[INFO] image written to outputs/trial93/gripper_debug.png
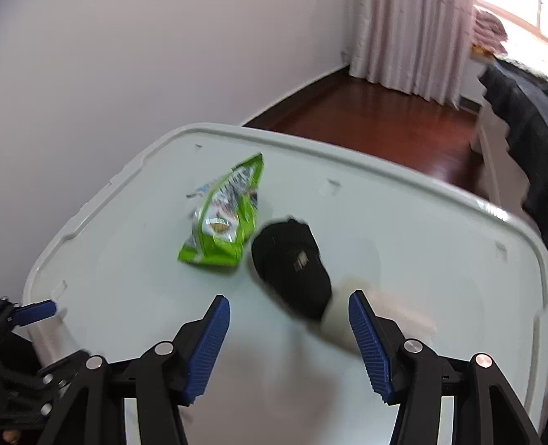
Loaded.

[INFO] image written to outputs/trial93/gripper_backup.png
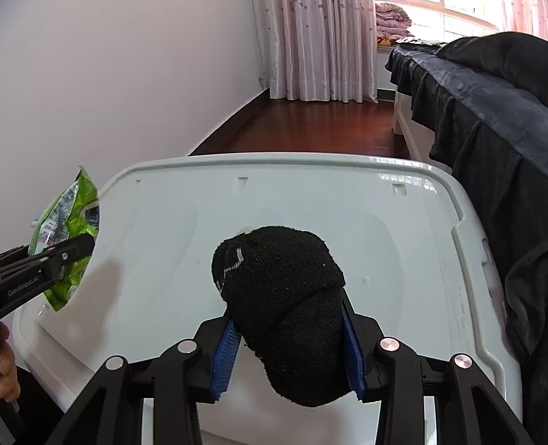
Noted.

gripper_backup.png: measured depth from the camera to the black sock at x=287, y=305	8.5 cm
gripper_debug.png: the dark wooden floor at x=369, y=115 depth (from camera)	119.4 cm
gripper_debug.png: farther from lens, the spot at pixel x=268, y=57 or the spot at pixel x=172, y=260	the spot at pixel x=268, y=57
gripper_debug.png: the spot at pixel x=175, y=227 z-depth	27.2 cm
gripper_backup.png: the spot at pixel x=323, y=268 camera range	9.2 cm
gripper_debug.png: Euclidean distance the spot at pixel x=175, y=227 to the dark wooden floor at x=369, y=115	125.1 cm
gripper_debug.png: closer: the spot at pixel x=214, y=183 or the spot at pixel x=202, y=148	the spot at pixel x=214, y=183
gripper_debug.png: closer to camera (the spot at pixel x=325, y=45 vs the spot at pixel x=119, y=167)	the spot at pixel x=119, y=167
